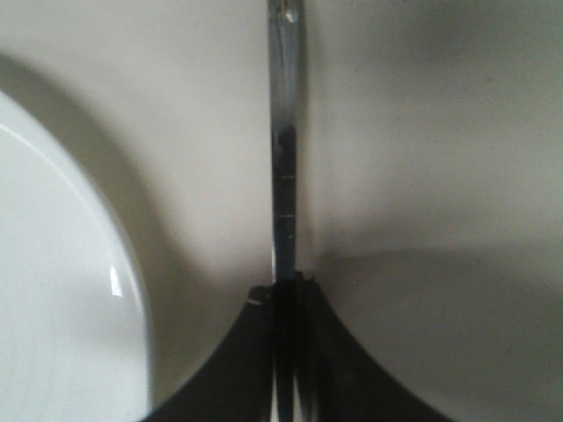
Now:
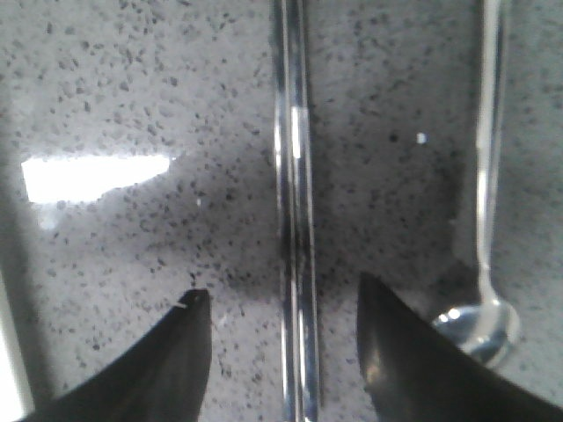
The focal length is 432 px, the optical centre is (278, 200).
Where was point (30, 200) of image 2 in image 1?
out of view
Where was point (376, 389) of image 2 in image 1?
on the gripper
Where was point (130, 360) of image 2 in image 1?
on the gripper
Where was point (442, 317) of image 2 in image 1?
out of view
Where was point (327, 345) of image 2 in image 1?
out of view
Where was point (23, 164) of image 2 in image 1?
out of view
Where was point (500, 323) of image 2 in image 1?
out of view
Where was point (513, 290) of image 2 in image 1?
out of view
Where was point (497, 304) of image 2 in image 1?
out of view
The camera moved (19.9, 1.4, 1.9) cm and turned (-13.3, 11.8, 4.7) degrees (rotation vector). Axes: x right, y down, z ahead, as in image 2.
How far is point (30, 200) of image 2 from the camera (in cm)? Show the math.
Same point in image 1: out of view, so can't triangulate
Estimated depth ~ 13.1 cm
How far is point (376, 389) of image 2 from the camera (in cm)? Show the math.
Same point in image 1: it moves with the camera, so can't triangulate
Estimated depth ~ 9.6 cm
